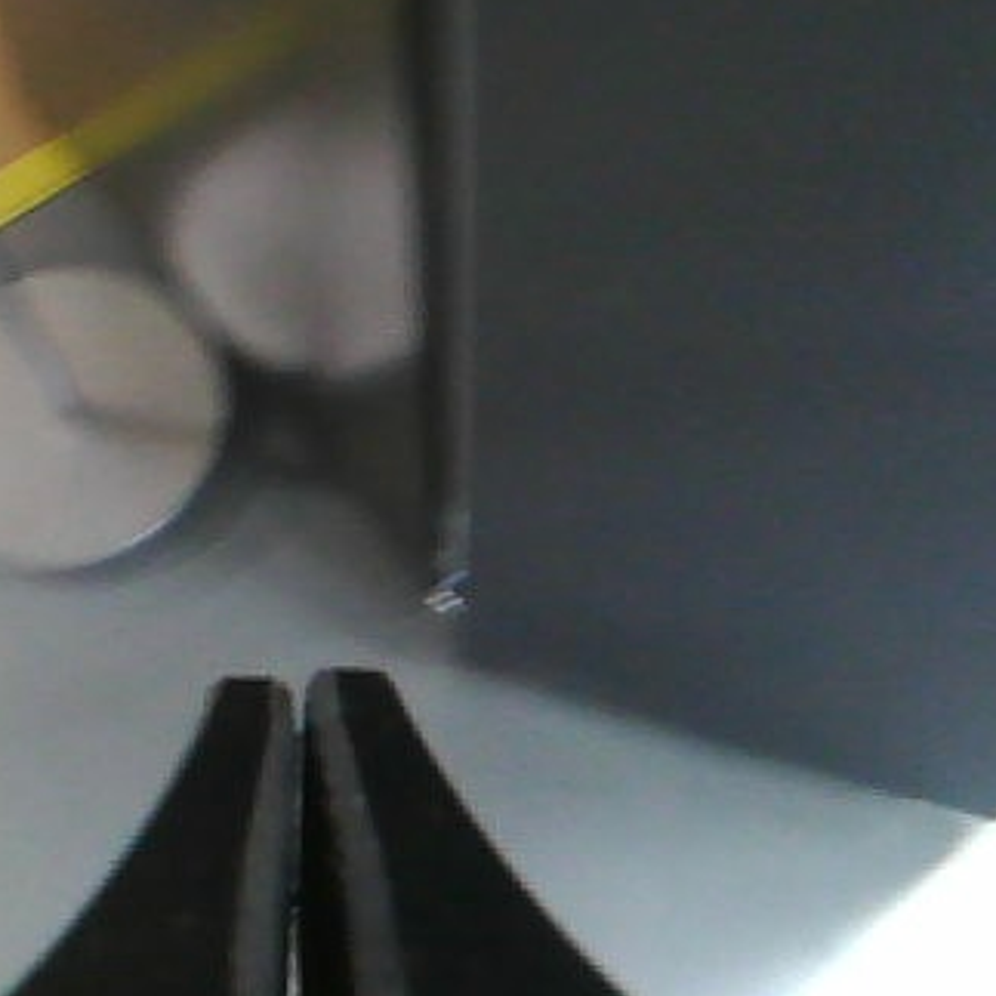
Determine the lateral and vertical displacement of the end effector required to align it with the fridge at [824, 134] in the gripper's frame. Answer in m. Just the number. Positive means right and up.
[0.184, -0.046]

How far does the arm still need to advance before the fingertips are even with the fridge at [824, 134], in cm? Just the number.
38.1

